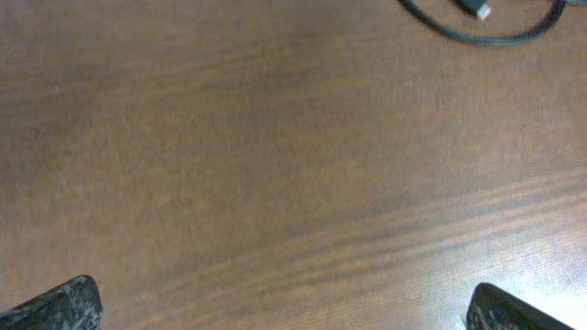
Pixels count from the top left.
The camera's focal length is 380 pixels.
Can you tell if pixel (317, 96) is more than 200 millimeters away from the camera? Yes.
What is the distance between the camera and pixel (215, 133)? In millimetres, please. 282
Between pixel (328, 305) and pixel (454, 20), which is nearer the lens? pixel (328, 305)
